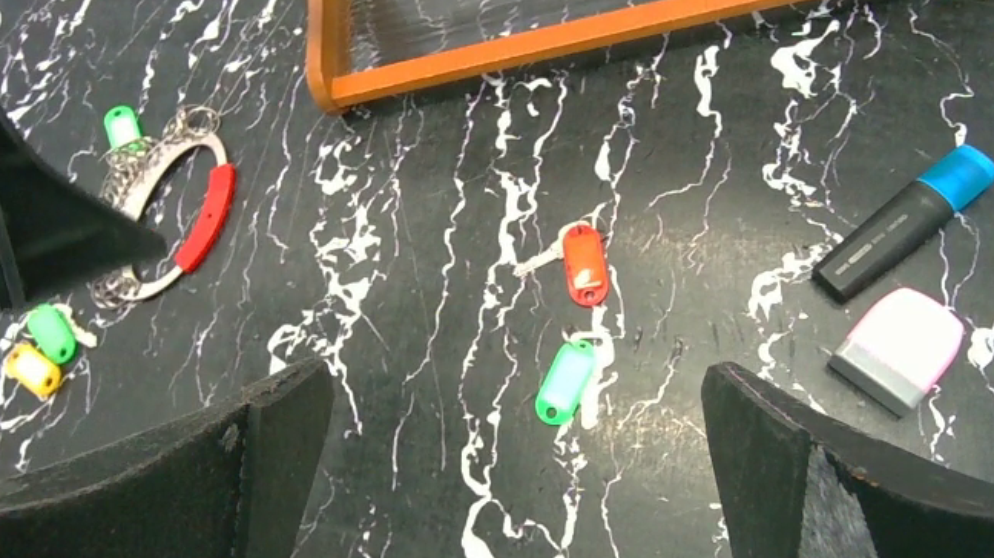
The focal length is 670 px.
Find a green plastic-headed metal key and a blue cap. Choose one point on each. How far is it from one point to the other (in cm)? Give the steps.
Green plastic-headed metal key: pixel (572, 367), depth ~ 36.2 cm
Blue cap: pixel (961, 175), depth ~ 34.1 cm
Difference across the image ~ 22.4 cm
Depth difference = 36.2 - 34.1 = 2.1 cm
Straight-line distance = sqrt(difference across the image**2 + depth difference**2) = sqrt(22.4**2 + 2.1**2) = 22.5 cm
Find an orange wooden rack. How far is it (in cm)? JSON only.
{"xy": [464, 60], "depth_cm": 42.7}
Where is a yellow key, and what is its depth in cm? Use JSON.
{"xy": [29, 367], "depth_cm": 43.9}
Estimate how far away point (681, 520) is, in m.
0.328
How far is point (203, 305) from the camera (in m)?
0.433
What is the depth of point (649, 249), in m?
0.382
